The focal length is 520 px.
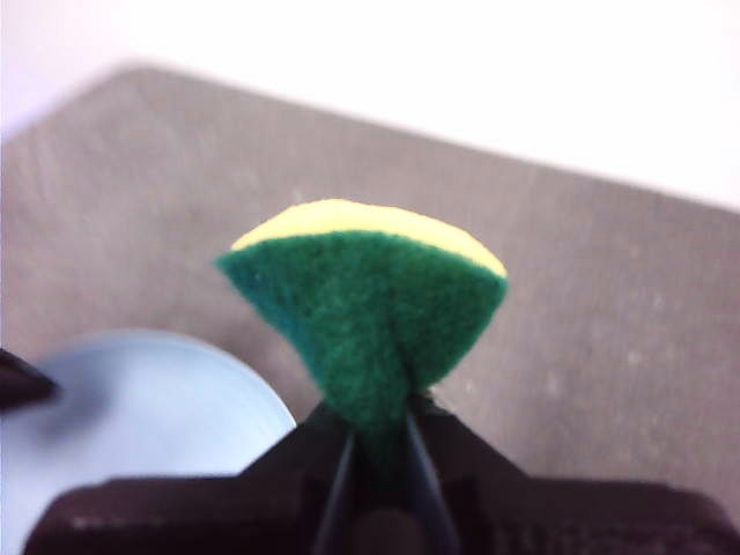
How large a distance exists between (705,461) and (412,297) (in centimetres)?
43.2

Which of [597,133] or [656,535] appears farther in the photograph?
[597,133]

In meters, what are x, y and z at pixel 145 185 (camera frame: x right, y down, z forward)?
(-0.298, -0.115, 0.666)

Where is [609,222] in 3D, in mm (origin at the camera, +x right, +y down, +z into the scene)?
(276, -64, 626)

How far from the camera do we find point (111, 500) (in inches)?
2.14

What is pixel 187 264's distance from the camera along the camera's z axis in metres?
0.571

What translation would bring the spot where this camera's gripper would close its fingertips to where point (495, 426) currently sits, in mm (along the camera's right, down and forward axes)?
(98, 101, 309)

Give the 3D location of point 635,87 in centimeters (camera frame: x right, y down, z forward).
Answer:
(29.1, -21.5, 59.5)

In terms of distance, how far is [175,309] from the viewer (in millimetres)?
528

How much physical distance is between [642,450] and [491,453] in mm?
409

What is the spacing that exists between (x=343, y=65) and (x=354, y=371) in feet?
2.321

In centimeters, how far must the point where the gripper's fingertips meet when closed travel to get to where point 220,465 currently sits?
31.8

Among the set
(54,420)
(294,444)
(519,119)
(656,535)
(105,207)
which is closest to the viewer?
(656,535)

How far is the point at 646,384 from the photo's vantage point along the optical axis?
470 mm

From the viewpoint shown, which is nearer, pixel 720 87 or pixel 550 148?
pixel 720 87

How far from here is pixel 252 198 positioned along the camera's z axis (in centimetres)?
65.4

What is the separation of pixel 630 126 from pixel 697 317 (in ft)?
0.799

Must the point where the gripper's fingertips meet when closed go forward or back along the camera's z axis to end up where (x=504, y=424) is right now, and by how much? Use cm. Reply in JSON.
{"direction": "forward", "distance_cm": 31.0}

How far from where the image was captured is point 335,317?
0.334 ft

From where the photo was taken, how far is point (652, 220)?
2.065 feet

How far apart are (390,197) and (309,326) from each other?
568 millimetres

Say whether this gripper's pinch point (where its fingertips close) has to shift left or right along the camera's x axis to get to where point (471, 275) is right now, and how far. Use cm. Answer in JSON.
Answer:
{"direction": "right", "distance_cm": 1.9}

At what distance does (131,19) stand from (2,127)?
0.260m

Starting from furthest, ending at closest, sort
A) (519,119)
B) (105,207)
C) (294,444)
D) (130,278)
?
(519,119), (105,207), (130,278), (294,444)

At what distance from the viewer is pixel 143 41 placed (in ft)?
2.805

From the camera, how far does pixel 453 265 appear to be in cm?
10.7

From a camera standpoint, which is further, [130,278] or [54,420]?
[130,278]
